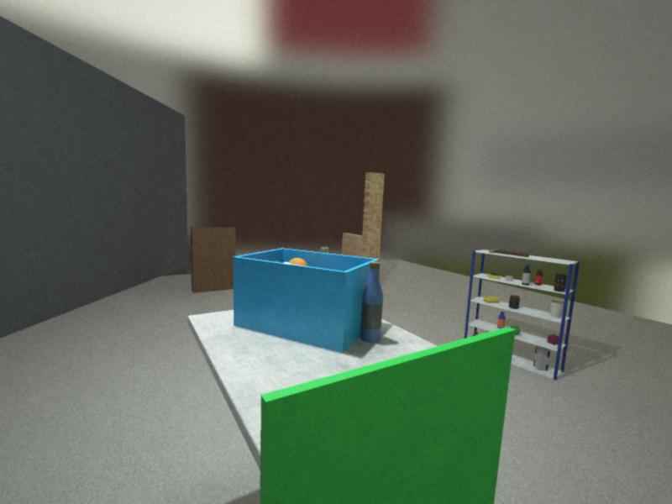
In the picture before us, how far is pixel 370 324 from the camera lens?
3.162ft

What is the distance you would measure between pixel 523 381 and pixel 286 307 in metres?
2.140

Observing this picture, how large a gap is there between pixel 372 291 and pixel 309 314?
18.9cm

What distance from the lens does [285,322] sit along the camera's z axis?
0.971 metres

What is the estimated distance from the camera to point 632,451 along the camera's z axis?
1697 mm

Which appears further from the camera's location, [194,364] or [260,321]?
[194,364]

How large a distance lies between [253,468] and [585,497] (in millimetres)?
1420

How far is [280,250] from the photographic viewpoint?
1240 millimetres

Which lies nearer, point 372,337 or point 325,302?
point 325,302

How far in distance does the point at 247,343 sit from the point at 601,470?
1777 mm

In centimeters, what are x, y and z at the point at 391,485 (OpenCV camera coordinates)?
(10.5, 43.9, 63.0)

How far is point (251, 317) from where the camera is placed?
102.5 centimetres

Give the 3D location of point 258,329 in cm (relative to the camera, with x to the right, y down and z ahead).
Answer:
(-23.6, 23.6, 101.8)

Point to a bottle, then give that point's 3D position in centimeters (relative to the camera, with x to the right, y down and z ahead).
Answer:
(372, 307), at (10.4, 15.6, 95.6)

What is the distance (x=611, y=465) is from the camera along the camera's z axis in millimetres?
1594

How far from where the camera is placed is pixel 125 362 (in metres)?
2.388

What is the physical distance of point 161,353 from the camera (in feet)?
8.368
